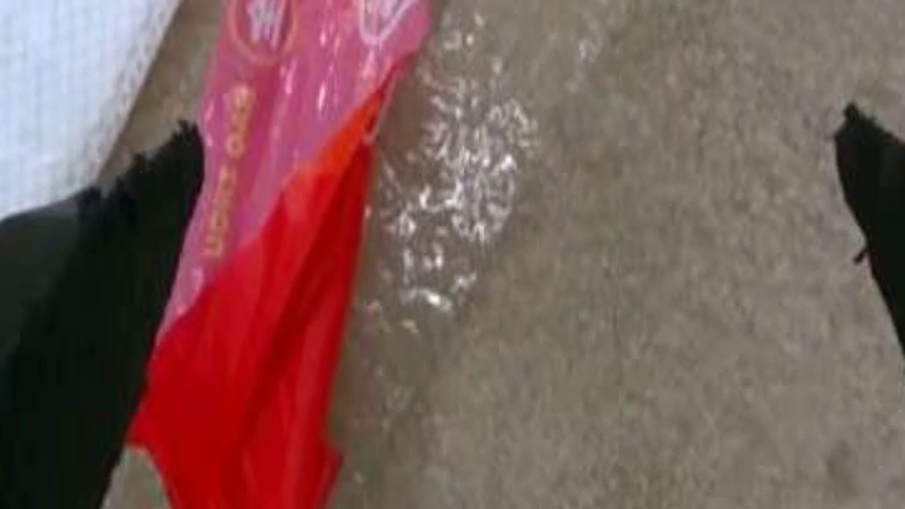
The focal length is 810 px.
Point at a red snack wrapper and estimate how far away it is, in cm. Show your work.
Pixel: (323, 29)
Edge pixels: (204, 91), (374, 126)
Span in pixels = √((374 - 204)² + (126 - 91)²) = 174 px
Physical span ≈ 4.2 cm
Depth = focal length · physical span / span in pixels = 810 · 4.2 / 174 = 19.6 cm
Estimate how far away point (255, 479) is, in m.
0.189
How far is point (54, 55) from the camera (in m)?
0.215
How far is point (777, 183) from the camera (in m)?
0.234
